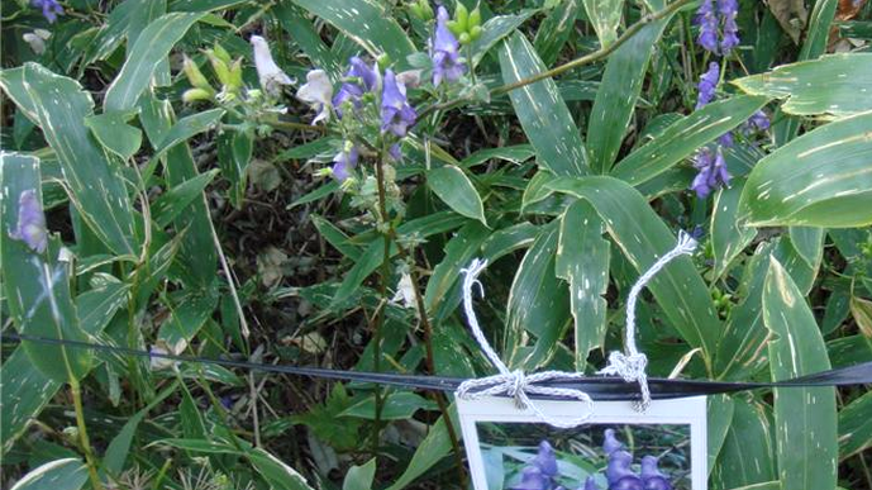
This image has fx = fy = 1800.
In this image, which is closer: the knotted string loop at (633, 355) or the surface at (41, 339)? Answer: knotted string loop at (633, 355)
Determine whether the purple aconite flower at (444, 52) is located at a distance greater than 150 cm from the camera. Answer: no
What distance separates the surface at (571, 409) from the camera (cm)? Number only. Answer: 86.5
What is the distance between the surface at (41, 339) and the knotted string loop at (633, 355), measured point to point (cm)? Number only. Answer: 35.2
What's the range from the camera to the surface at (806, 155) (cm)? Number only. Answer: 92.0
